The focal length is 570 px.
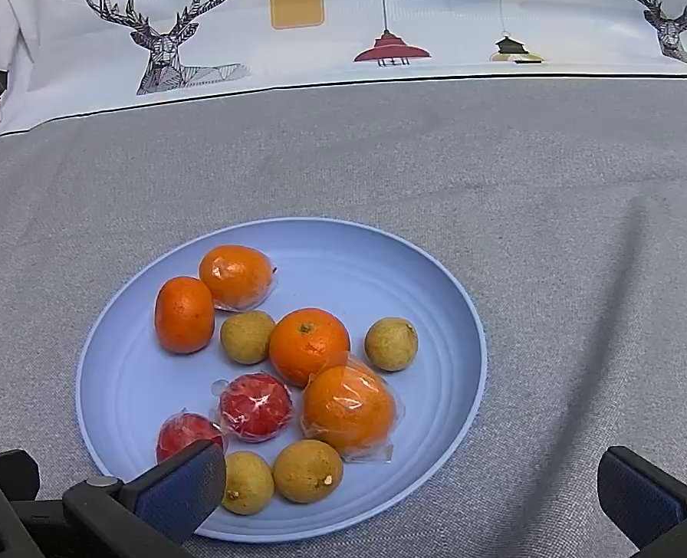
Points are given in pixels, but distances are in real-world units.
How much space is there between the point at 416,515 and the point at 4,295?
0.303 meters

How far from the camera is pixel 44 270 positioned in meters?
0.362

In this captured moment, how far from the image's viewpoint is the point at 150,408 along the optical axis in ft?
0.886

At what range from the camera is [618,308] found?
0.303 m

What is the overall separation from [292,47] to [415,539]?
54.4 centimetres

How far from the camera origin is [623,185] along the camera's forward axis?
0.400m

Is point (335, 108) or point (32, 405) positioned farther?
point (335, 108)

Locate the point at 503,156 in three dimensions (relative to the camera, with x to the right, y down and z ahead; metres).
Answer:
(0.123, -0.097, 0.431)

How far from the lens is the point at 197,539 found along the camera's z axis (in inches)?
8.56

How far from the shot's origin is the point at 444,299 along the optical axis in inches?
11.59

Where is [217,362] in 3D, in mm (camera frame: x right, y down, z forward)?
(-66, 43, 292)

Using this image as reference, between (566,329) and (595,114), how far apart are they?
0.943 feet

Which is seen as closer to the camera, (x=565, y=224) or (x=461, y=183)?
(x=565, y=224)

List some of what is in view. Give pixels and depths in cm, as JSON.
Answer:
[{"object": "larger wrapped orange", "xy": [350, 411], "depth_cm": 22.8}, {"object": "small tan fruit", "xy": [248, 338], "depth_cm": 27.9}, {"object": "blue plate", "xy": [419, 290], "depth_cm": 30.8}, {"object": "bare orange", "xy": [309, 346], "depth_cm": 26.1}]

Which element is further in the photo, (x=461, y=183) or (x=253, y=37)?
(x=253, y=37)

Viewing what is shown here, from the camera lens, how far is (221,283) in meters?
0.299

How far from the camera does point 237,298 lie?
0.303 metres

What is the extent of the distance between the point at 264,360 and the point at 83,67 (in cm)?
51.2
